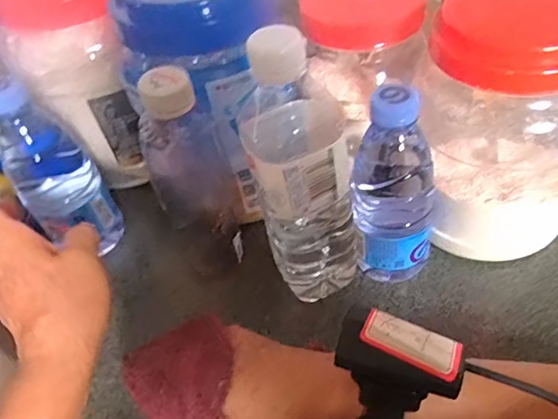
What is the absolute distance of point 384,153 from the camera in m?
0.352

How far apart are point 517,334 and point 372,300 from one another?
116 millimetres

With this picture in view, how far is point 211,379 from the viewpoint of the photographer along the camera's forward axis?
11.87 inches

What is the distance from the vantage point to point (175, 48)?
399 mm

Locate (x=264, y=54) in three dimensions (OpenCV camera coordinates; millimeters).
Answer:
(-6, -84, 296)

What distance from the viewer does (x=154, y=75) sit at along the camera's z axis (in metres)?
0.337

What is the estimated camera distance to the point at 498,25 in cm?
32.9

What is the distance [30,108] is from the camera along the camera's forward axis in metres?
0.415

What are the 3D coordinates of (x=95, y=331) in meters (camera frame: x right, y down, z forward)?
(-0.105, 0.072, 0.301)

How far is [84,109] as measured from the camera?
19.00 inches

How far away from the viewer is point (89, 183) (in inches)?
17.71

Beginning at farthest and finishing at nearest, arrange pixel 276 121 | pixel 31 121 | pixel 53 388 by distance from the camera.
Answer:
pixel 31 121, pixel 276 121, pixel 53 388

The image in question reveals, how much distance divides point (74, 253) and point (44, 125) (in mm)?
155

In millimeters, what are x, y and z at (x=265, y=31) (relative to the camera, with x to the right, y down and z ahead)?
(-6, -96, 294)

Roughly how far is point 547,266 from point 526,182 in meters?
0.074

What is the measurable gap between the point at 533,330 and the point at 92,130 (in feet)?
1.377

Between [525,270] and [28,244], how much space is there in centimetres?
36.3

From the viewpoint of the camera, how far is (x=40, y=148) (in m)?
0.425

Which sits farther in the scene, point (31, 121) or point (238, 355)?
point (31, 121)

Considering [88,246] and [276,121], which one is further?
[276,121]

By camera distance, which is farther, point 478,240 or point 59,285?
point 478,240

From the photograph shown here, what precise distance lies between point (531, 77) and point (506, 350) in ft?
0.636

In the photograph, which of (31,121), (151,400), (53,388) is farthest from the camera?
(31,121)
